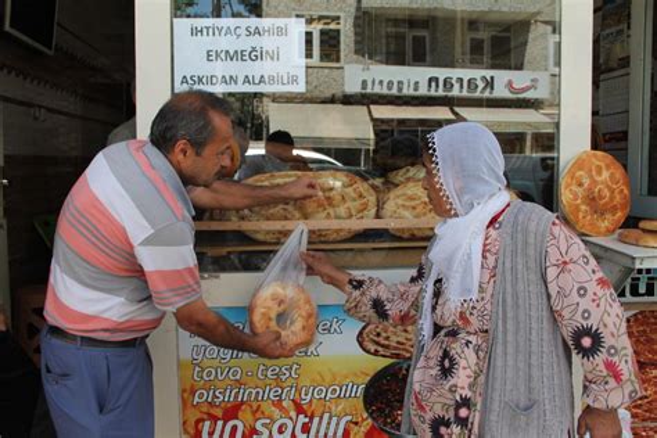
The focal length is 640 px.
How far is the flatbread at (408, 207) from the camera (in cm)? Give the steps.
Endpoints: (380, 216), (437, 217)
Physical size ≈ 24.8 cm
Size in pixels = √((437 − 380)² + (217 − 216)²) = 57 px
Distance = focal length × physical size ÷ size in pixels = 640 × 24.8 ÷ 57 = 278.5 cm
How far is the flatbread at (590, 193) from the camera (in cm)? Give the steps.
Endpoints: (595, 150), (595, 236)
Physical size ≈ 36.4 cm
Size in pixels = 236 − 150 = 86 px
Distance = focal length × physical size ÷ size in pixels = 640 × 36.4 ÷ 86 = 270.9 cm
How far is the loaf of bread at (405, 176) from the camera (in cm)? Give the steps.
Endpoints: (386, 179), (424, 170)
Physical size ≈ 17.7 cm
Size in pixels = √((424 − 386)² + (179 − 170)²) = 39 px
Distance = focal length × physical size ÷ size in pixels = 640 × 17.7 ÷ 39 = 290.5 cm
